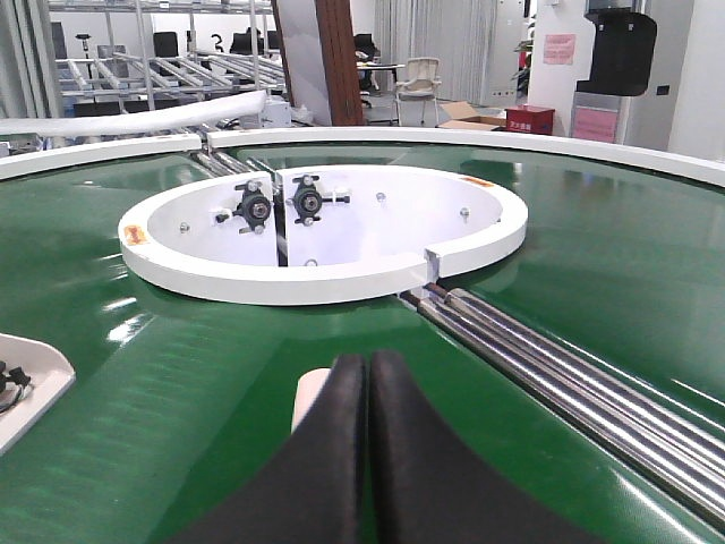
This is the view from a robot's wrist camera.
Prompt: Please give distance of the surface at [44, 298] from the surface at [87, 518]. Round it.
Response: 39 centimeters

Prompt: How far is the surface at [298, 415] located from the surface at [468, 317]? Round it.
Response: 30 centimeters

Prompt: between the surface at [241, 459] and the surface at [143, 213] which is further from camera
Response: the surface at [143, 213]

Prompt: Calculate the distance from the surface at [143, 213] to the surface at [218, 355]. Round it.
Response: 41 centimeters

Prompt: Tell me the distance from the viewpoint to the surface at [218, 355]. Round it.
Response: 56 centimeters

